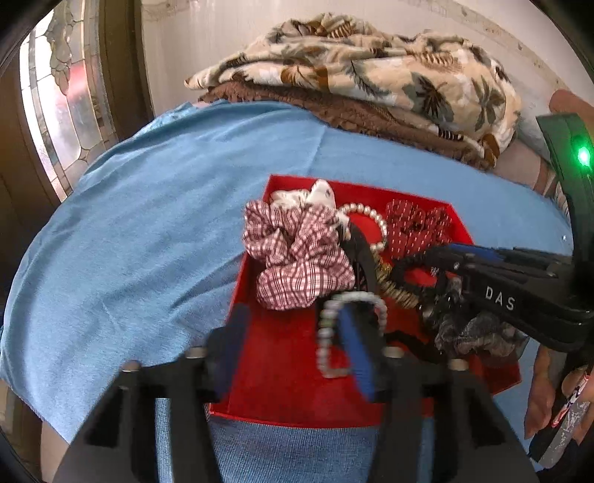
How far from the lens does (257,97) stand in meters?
0.505

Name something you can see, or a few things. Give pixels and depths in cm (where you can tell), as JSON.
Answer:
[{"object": "red tray", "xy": [281, 386], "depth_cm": 13.2}, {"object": "plaid scrunchie", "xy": [297, 256], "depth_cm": 14.7}, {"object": "pearl bracelet", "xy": [327, 334]}]

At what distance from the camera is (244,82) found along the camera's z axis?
19.28 inches

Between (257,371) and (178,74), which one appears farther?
(178,74)

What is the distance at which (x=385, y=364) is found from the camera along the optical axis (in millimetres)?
68

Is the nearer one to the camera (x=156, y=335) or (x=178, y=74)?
(x=156, y=335)

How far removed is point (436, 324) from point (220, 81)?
76.0cm

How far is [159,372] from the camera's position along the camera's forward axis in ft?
0.209

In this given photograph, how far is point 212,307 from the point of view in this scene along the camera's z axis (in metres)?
0.167

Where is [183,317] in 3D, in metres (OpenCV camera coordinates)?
(-0.087, 0.052, 0.157)

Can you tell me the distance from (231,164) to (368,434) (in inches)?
14.14

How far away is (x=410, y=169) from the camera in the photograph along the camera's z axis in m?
0.367

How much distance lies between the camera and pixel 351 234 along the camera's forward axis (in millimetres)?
183

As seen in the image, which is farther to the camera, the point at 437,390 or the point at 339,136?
the point at 339,136

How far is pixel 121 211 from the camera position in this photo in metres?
0.244

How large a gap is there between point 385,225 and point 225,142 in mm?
324

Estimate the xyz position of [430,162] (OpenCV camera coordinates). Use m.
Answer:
(0.293, -0.188, 0.408)

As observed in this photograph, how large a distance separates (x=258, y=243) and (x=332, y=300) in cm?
6.3
